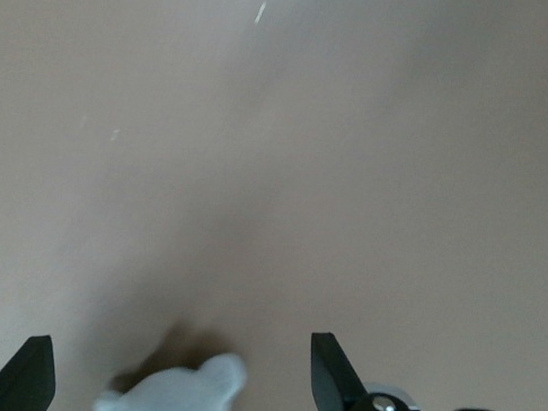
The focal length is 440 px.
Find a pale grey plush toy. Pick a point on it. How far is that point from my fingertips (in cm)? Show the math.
Where the fingertips would meet: pixel (182, 340), depth ≈ 16.4 cm
Pale grey plush toy: pixel (177, 410), depth ≈ 31.3 cm
Ahead = object depth − fingertip depth = 31.3 − 16.4 = 14.9 cm
Right of the fingertips ≈ -1.3 cm
Down from the fingertips ≈ 10.6 cm
Distance = √(ahead² + right² + down²) = √(14.9² + (-1.3)² + 10.6²) = 18.3 cm
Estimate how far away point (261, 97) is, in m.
0.305
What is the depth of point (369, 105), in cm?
30.6
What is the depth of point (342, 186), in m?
0.318
